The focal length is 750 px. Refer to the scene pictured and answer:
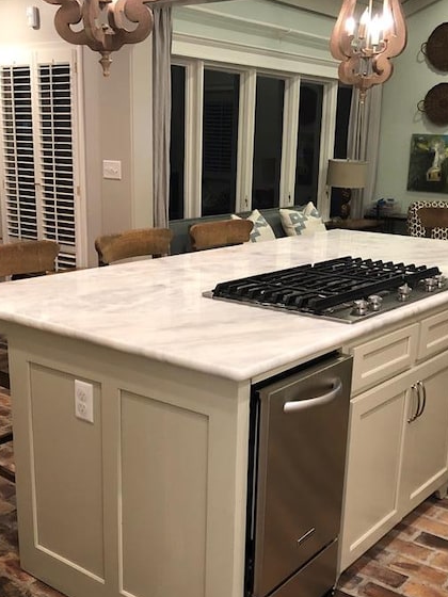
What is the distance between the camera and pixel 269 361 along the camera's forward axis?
1847 mm

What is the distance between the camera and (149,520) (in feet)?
6.88

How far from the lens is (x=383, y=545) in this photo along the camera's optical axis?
111 inches

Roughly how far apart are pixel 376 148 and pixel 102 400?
274 inches

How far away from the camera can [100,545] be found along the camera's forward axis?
89.0 inches

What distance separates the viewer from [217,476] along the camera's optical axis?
191 centimetres

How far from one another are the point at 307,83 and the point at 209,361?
21.7 feet

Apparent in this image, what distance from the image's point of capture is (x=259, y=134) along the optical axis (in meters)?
7.28

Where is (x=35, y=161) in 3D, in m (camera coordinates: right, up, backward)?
(-1.51, 1.09, -6.08)

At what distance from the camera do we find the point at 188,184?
6470 millimetres

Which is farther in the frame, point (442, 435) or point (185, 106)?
point (185, 106)

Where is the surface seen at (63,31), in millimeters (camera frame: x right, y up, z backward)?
(-521, 863, -2490)

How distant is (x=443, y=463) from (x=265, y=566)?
1361 millimetres

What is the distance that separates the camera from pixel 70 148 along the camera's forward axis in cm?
580

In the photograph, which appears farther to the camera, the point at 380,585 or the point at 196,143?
the point at 196,143

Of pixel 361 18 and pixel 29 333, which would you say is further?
pixel 361 18

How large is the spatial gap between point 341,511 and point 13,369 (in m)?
1.15

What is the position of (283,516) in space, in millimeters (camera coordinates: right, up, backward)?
(164, -603, -2028)

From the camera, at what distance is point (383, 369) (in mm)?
2452

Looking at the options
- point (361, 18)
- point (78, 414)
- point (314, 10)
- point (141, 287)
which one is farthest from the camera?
point (314, 10)

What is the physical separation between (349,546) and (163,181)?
3623 millimetres

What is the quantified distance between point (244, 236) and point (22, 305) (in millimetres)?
2004

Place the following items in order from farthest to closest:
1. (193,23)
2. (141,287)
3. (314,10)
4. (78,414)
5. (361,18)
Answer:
(314,10), (193,23), (361,18), (141,287), (78,414)
